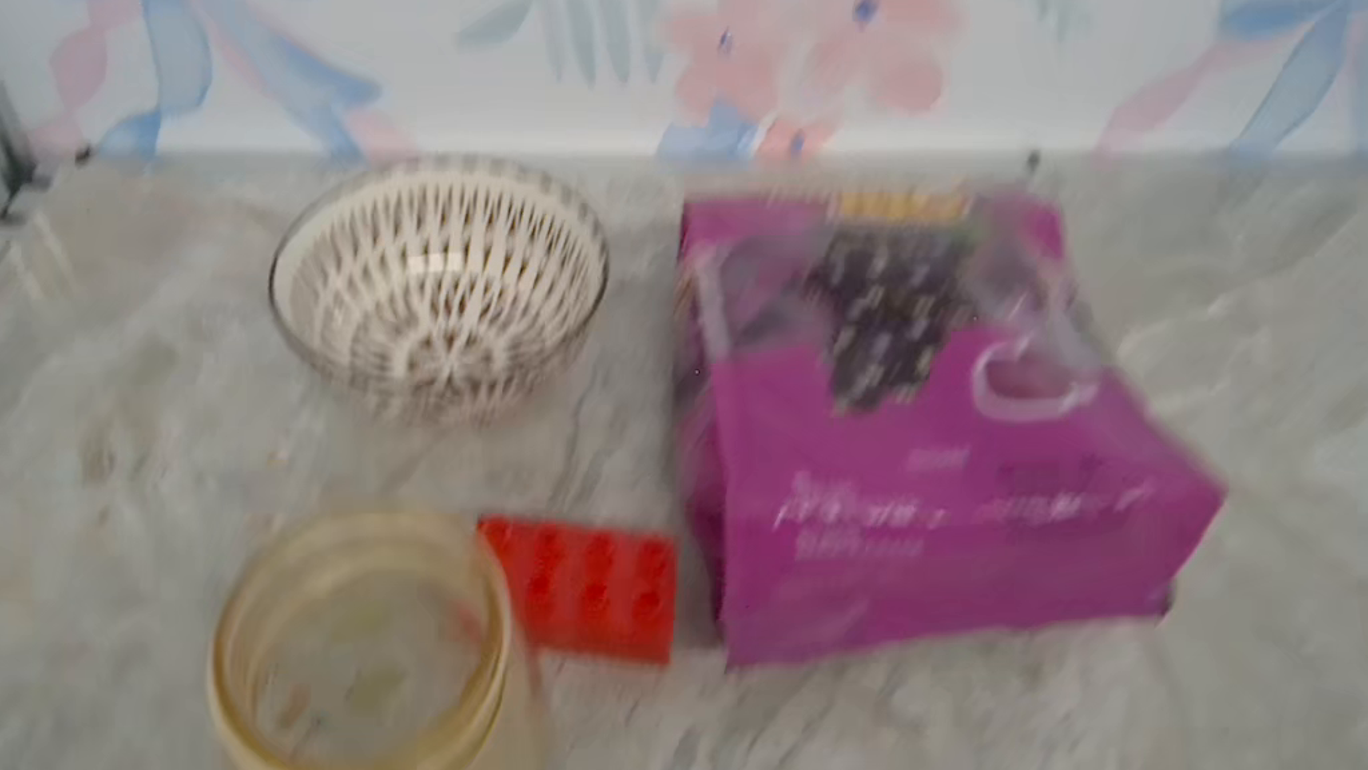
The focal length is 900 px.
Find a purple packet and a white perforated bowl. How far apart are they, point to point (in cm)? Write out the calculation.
Purple packet: pixel (929, 432), depth: about 23.6 cm
White perforated bowl: pixel (441, 285), depth: about 34.0 cm
Gap in the image plane: about 15.0 cm
Depth gap = 34.0 - 23.6 = 10.4 cm
Total distance = sqrt(gap in the image plane^2 + depth gap^2) = sqrt(15.0^2 + 10.4^2) = 18.3 cm
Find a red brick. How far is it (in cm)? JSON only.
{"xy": [581, 594], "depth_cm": 25.8}
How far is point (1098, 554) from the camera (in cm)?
25.0
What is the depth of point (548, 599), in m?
0.258
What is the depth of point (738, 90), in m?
0.468
